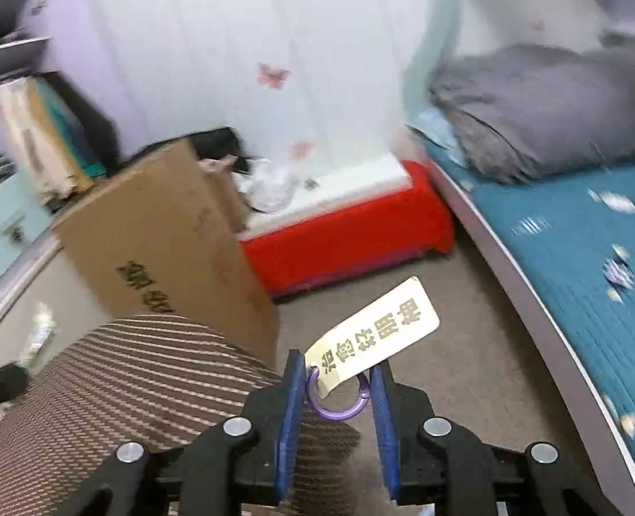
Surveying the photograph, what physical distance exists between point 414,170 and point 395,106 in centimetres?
30.3

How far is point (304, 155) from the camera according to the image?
156.2 centimetres

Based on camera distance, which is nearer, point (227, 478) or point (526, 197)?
point (227, 478)

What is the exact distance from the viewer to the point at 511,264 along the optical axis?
0.725m

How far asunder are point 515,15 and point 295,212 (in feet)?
4.434

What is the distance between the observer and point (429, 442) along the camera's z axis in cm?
7.1

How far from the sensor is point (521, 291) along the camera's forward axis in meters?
0.703

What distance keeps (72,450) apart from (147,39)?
5.224 ft

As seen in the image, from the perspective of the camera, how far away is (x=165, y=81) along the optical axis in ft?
4.411

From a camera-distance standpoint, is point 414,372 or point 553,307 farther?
point 414,372

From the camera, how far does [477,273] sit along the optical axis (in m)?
1.293

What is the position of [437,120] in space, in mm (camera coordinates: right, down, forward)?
(473, -557, 1291)

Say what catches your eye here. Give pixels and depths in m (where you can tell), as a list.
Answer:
- cream tag [375,336]: 0.112 m
- table [123,394]: 0.336 m
- wrapper [39,331]

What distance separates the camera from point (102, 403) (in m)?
0.333

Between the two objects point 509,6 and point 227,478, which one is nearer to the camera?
point 227,478

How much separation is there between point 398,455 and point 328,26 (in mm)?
1545

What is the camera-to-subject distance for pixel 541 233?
71.3 centimetres

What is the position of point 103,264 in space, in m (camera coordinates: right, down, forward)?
(-0.691, 0.013, 0.991)
